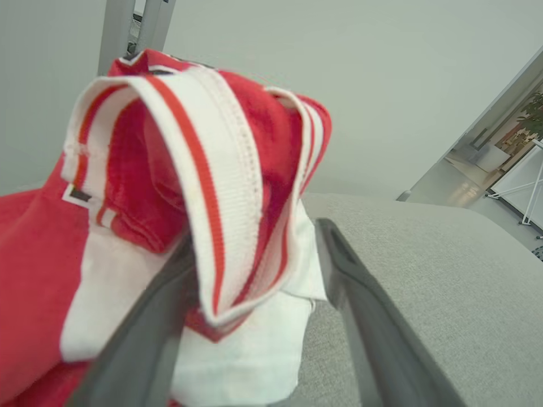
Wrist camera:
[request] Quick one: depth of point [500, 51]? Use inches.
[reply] About 28.2 in.
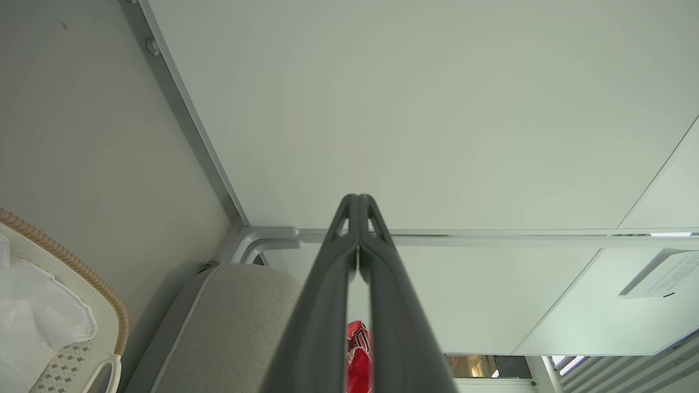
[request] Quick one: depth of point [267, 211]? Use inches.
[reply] About 31.1 in.
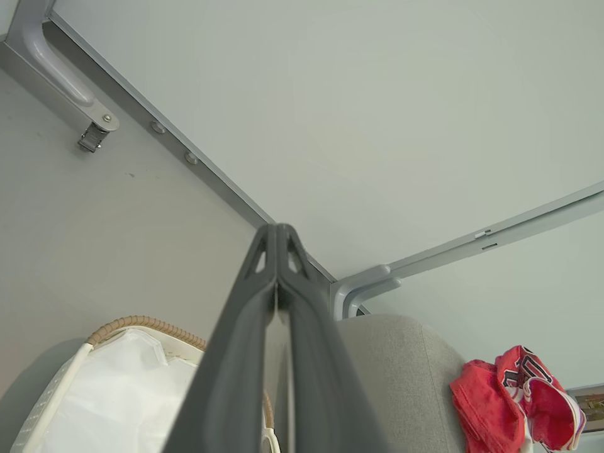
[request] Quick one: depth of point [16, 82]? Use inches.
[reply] About 19.4 in.
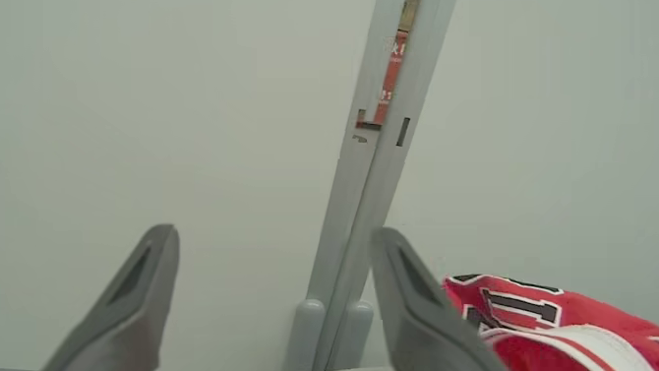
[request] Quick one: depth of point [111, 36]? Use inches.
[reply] About 19.1 in.
